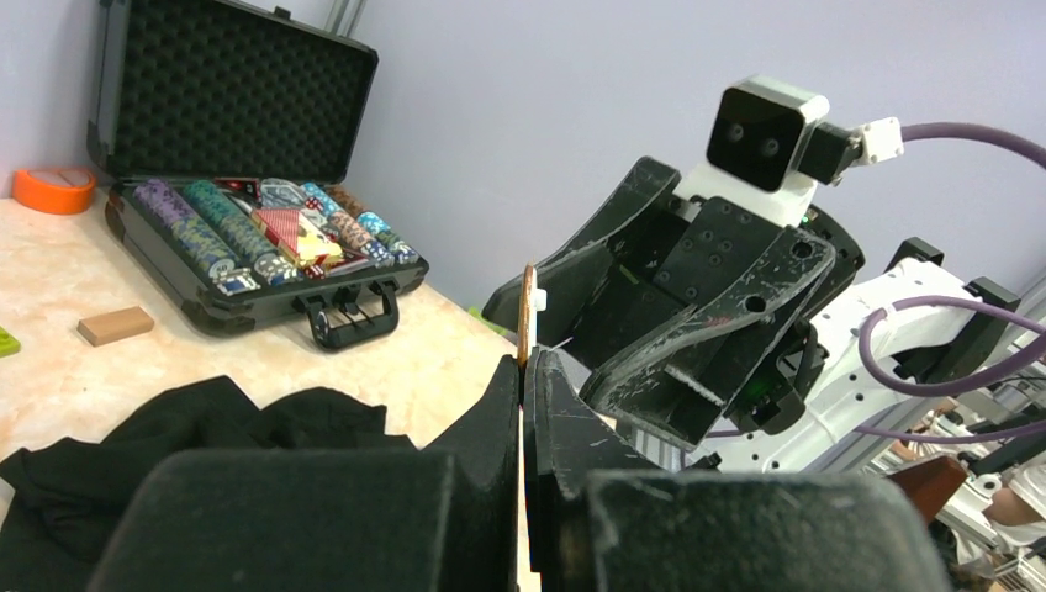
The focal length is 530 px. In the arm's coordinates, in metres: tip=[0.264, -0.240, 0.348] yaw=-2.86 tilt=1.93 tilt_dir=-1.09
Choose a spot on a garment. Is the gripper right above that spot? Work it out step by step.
Garment: pixel (185, 426)
Going straight down, the gripper lands: below the image
Gap right in the image ≈ -0.142 m
Gap up in the image ≈ 0.178 m
Image right, in the arm's axes = (cos(yaw), sin(yaw)) = (cos(-2.86), sin(-2.86)) = (-0.961, -0.278)
Image up, in the arm's axes = (-sin(yaw), cos(yaw)) = (0.278, -0.961)
Move = gap right × image right + gap up × image up = -0.142 × (-0.961, -0.278) + 0.178 × (0.278, -0.961) = (0.186, -0.132) m
Target = tip + move = (0.264, -0.240) + (0.186, -0.132) = (0.450, -0.372) m
Length of the move = √(0.186² + (-0.132)²) = 0.228 m
Lined up (within 0.02 m)? 0.228 ≥ 0.02, so no
